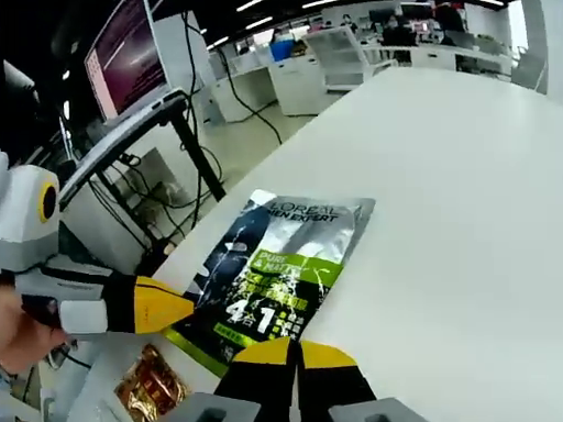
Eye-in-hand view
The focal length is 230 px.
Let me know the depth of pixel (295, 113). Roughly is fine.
around 2.49 m
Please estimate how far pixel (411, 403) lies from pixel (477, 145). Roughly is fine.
around 0.27 m
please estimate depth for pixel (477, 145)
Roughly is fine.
around 0.19 m
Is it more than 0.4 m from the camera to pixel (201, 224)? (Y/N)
N
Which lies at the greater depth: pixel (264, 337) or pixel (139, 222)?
pixel (139, 222)
